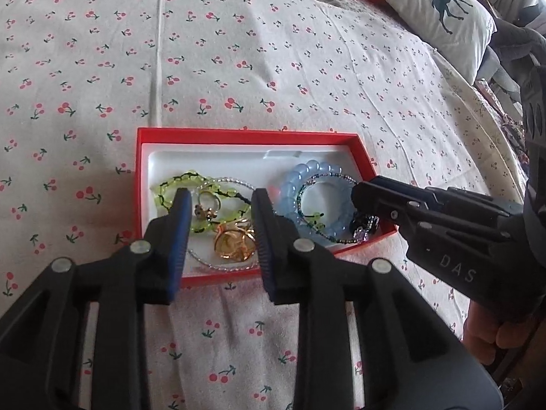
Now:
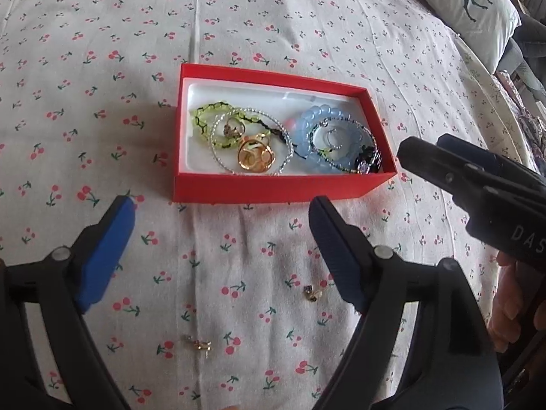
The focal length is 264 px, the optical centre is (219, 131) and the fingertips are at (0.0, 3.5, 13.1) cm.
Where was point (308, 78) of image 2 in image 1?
[291, 130]
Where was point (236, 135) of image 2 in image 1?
[210, 216]
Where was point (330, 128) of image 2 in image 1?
[318, 186]
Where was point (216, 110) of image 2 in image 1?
[183, 183]
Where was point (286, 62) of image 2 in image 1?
[263, 106]
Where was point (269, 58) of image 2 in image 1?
[242, 103]
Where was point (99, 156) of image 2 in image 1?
[52, 239]
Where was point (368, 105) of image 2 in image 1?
[358, 150]
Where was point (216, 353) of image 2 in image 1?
out of view
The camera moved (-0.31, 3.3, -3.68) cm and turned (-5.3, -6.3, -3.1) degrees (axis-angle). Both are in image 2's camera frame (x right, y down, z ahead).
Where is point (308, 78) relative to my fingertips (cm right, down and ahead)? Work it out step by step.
Match in image 1: (291, 130)
Lens distortion: too large to triangulate
Estimated depth ≈ 21.7 cm
Right of the camera ≈ 7.6 cm
Down from the camera ≈ -4.6 cm
Offset = (right, down, depth) − fingertips = (7.6, -4.6, 21.7) − (0.0, 3.5, 13.1) = (7.6, -8.1, 8.6) cm
Is that point where the fingertips would close? no
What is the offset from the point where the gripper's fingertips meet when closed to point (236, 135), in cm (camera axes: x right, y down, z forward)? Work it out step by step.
Match in image 1: (210, 216)
Lens distortion: small
Without the rotation = (210, 216) rotated by (5.3, 6.3, 3.1) degrees = (235, 190)
Shift in y = 190 − 135 = 55 px
Pixels from centre = 190 − 131 = 59 px
Depth = (focal length × move down − pixels from centre × move ahead) ÷ shift = (264 × 3.3 − 59 × (-3.68)) ÷ 55 = (871.2 − (-217.12)) ÷ 55 = 1088.32 ÷ 55 = 19.8 cm
Right of the camera = (x − centre x) × depth ÷ focal length = (236 − 219) × 19.8 ÷ 264 = 1.3 cm
Down from the camera = (y − centre y) × depth ÷ focal length = (135 − 131) × 19.8 ÷ 264 = 0.3 cm
Offset = (right, down, depth) − fingertips = (1.3, 0.3, 19.8) − (0.0, 3.5, 13.1) = (1.3, -3.2, 6.7) cm
Is that point where the fingertips would close? no
